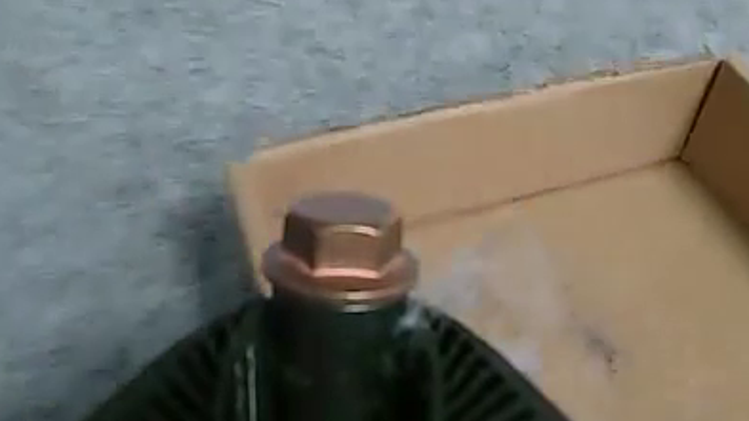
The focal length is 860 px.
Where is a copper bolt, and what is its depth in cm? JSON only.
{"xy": [342, 252], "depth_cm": 11.1}
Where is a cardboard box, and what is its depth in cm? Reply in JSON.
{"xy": [738, 317], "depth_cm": 24.3}
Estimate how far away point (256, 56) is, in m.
0.330
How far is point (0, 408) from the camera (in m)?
0.216
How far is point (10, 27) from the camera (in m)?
0.338
